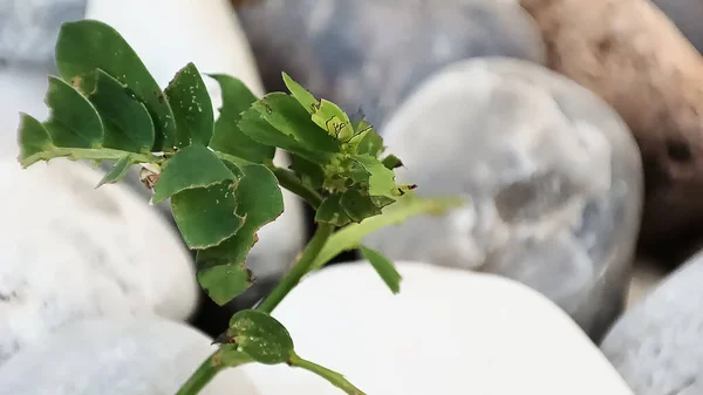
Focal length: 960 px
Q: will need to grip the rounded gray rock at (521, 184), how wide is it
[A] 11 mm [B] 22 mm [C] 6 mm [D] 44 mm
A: D
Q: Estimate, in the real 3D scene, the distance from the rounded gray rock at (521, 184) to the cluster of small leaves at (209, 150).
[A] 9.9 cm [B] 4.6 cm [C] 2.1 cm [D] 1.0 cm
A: A
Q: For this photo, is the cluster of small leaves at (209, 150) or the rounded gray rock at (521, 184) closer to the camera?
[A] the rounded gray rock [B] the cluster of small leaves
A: B
